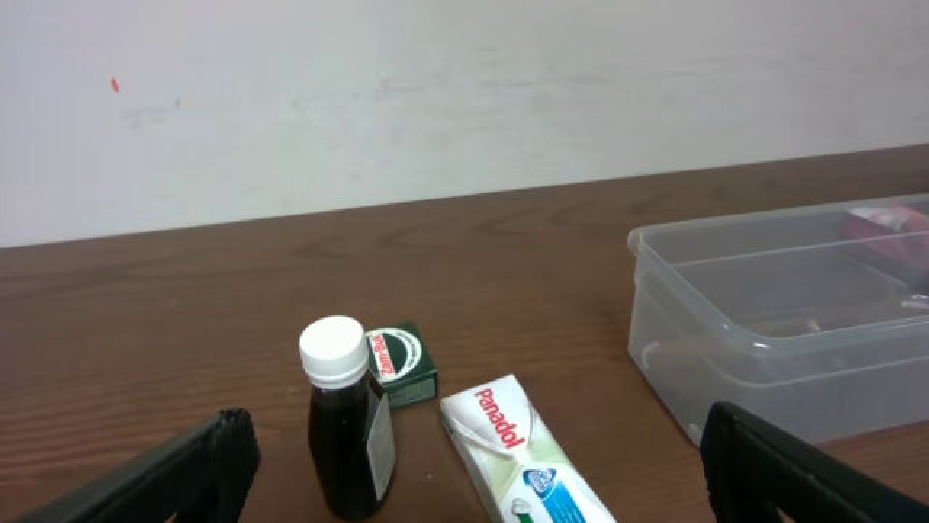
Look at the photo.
Relative to the gripper's fingertips, the more distant of the white Panadol box near (533, 491) and the white cap near (334, 342) is the white Panadol box.
toward the bottle, the camera-relative depth direction for the small green box near (401, 363): closer
From the camera's view, relative to the bottle, the white Panadol box near (533, 491) is on the right.
In image terms, to be aligned with the gripper, the small green box near (401, 363) must travel to the right.
Considering only the image's vertical axis, the way the white Panadol box near (533, 491) lies from the small green box near (401, 363) is down.
The bottle is the target; the vertical direction the white cap near (334, 342) needs to travel in the image is down.
